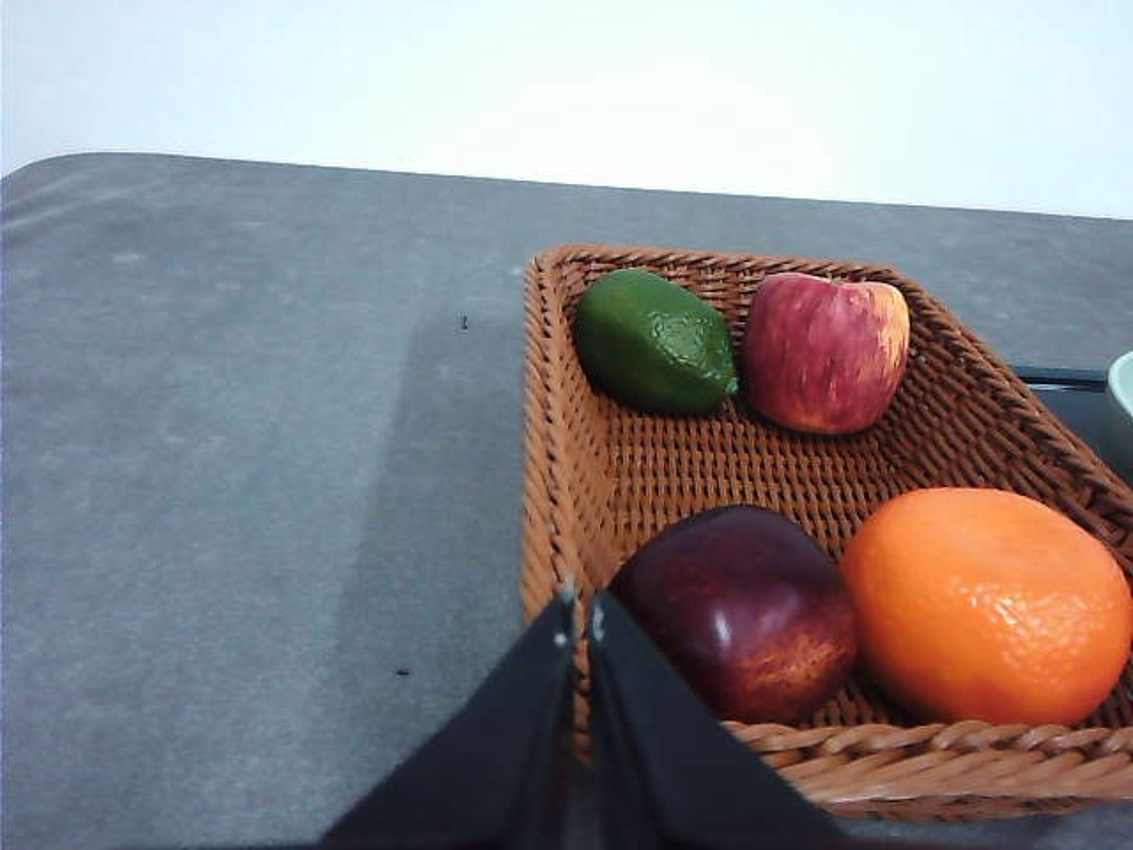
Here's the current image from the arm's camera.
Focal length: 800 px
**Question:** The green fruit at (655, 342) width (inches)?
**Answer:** I'd estimate 2.3 in.

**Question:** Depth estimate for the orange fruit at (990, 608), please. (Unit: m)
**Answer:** Maybe 0.209 m.

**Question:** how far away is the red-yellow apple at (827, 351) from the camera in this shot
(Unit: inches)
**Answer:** Around 13.1 in.

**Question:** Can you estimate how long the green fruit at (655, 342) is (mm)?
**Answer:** Around 83 mm long.

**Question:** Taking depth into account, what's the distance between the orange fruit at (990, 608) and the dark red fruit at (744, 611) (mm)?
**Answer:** It comes to 66 mm.

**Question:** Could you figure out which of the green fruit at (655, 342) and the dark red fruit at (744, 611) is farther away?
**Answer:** The farther one is the green fruit.

